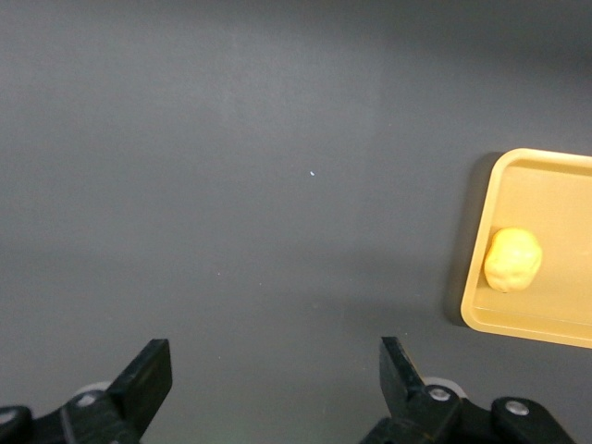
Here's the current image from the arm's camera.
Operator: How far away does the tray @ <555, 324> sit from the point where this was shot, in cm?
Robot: 52.3 cm.
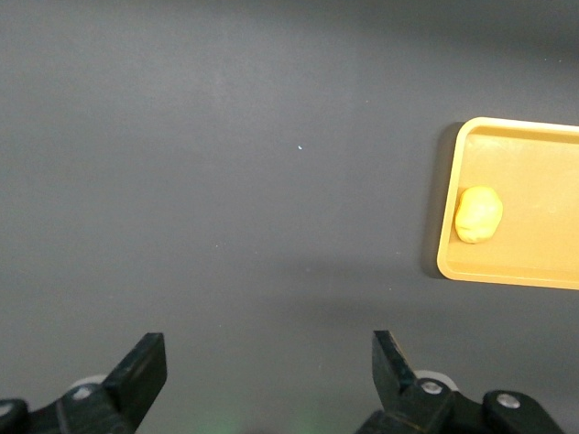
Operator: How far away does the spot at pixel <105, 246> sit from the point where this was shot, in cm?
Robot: 60.2 cm.
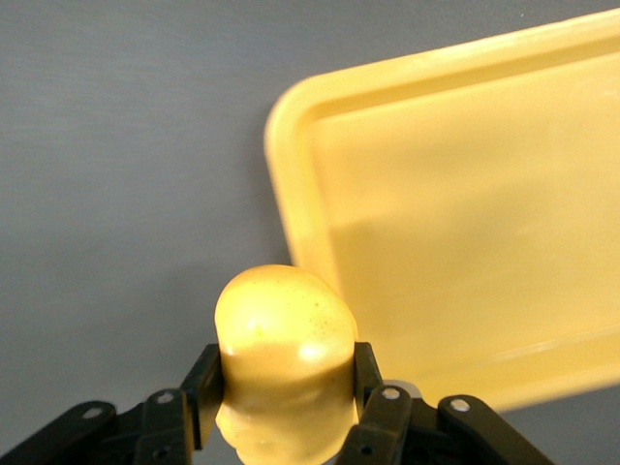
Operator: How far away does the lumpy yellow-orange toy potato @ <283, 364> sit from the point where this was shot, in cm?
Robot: 13.9 cm.
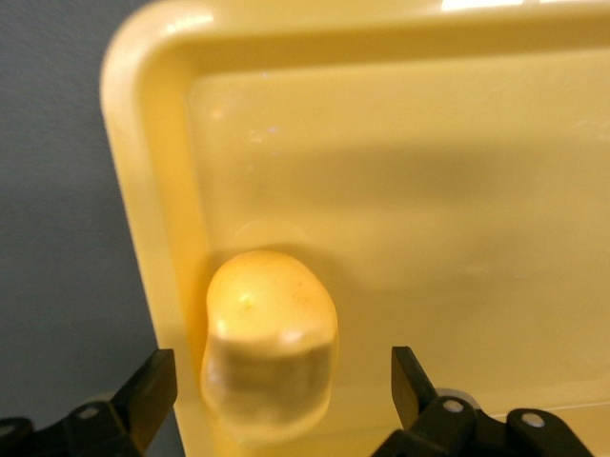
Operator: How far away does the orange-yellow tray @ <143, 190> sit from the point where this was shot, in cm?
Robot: 15.6 cm.
